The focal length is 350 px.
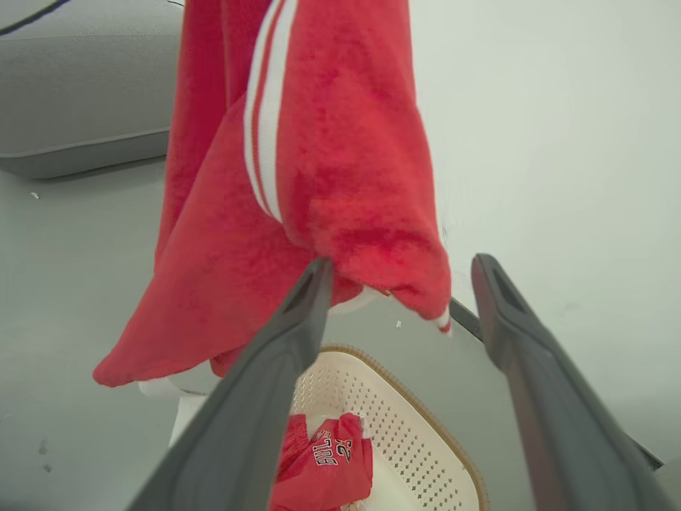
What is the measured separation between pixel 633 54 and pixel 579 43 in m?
0.063

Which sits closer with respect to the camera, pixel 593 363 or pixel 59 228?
pixel 593 363

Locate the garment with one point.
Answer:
[327, 141]

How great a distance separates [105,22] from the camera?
530mm

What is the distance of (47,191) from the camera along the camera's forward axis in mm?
623

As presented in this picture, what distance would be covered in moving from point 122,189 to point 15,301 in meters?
0.243

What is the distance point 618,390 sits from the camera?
0.465m

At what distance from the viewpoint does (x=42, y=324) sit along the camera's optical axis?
0.498 metres

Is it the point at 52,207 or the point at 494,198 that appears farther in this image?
the point at 52,207

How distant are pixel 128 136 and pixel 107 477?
491mm

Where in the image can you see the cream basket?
(412, 426)

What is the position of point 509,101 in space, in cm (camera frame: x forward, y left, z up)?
(45.6, -23.5, 21.4)

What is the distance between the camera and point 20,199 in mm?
604

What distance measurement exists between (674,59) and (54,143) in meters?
0.824

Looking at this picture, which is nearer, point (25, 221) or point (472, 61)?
point (472, 61)

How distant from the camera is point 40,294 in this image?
522 millimetres

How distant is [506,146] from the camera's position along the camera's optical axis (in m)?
0.482

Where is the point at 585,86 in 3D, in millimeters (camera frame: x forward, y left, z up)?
(391, -303, 210)

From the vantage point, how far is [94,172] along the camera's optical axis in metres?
0.670
